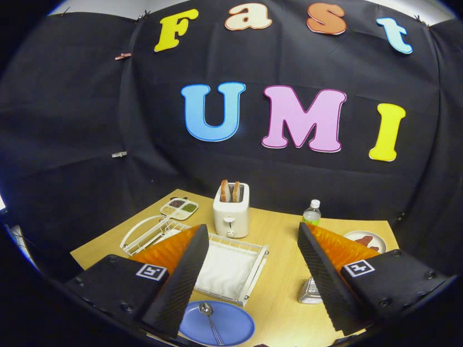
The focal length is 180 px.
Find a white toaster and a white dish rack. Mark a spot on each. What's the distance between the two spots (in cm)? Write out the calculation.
White toaster: pixel (230, 212), depth ≈ 55.7 cm
White dish rack: pixel (235, 258), depth ≈ 49.8 cm
Difference across the image ≈ 17.4 cm
Depth difference = 55.7 - 49.8 = 5.9 cm
Straight-line distance = √(difference across the image² + depth difference²) = √(17.4² + 5.9²) = 18.4 cm
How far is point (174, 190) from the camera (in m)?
0.99
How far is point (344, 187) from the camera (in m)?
0.78
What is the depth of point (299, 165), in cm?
79.8
